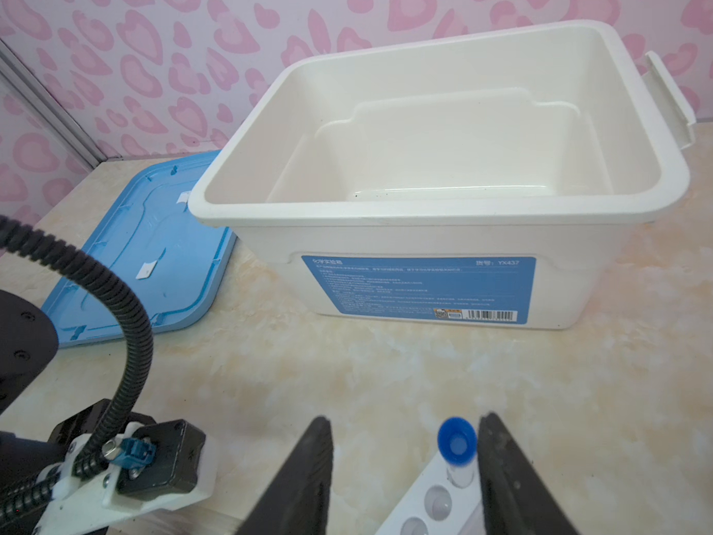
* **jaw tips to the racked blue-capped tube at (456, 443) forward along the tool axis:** 28 mm.
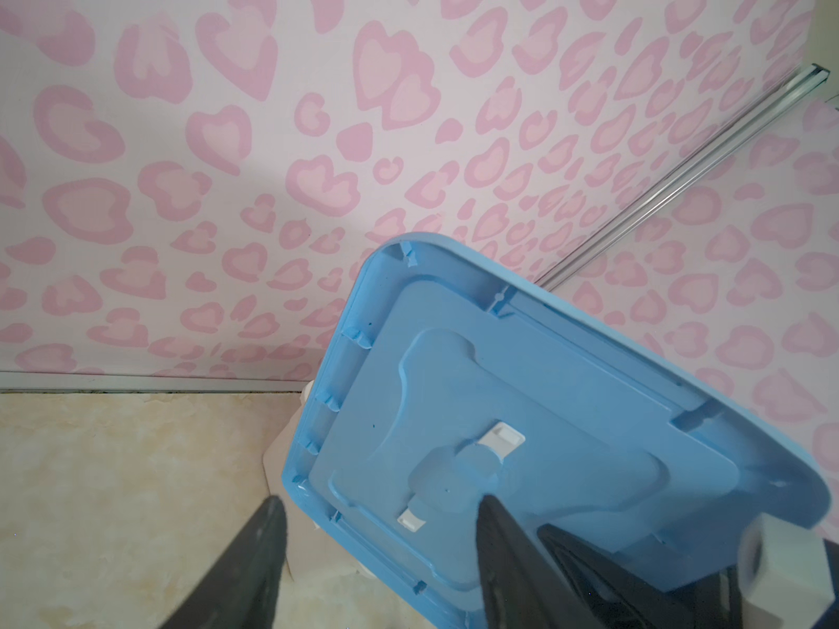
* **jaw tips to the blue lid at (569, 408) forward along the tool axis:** 88 mm.
